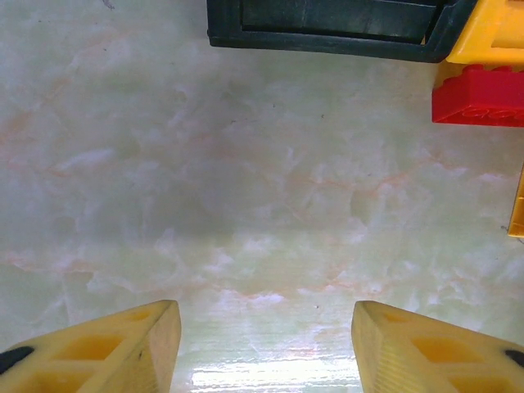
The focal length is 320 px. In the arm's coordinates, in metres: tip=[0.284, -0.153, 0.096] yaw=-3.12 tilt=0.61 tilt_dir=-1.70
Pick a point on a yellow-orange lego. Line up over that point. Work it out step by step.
Yellow-orange lego: at (492, 37)
Where the gripper would land: (249, 264)
Offset right in the picture ≈ 0.110 m
Offset up in the picture ≈ 0.112 m
Picture right, in the arm's axes = (cos(yaw), sin(yaw)) = (cos(-3.12), sin(-3.12)) = (-1.000, -0.022)
Picture up, in the arm's axes = (-sin(yaw), cos(yaw)) = (0.022, -1.000)
Move = offset right * picture right + offset up * picture up = 0.110 * (-1.000, -0.022) + 0.112 * (0.022, -1.000) = (-0.108, -0.114) m
Target = tip + move = (0.284, -0.153) + (-0.108, -0.114) = (0.176, -0.267) m
Length of the move = sqrt((-0.108)^2 + (-0.114)^2) = 0.157 m
Lined up already (within 0.02 m)? 0.157 >= 0.02, so no
